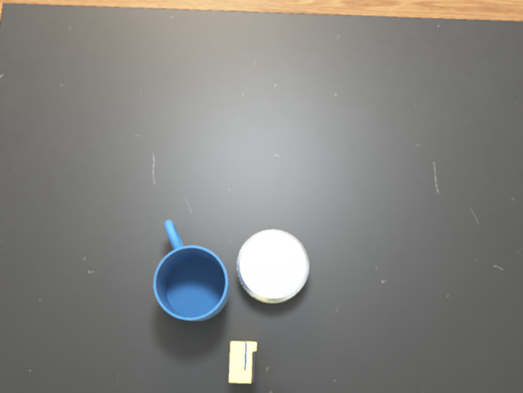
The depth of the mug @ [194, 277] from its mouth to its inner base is 7.7 centimeters.
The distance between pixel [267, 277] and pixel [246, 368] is 11.3 centimeters.
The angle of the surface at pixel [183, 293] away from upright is 90°.
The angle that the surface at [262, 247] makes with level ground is 0°.
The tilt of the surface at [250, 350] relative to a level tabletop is 0°.
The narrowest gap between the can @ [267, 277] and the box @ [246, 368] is 4.8 centimeters.
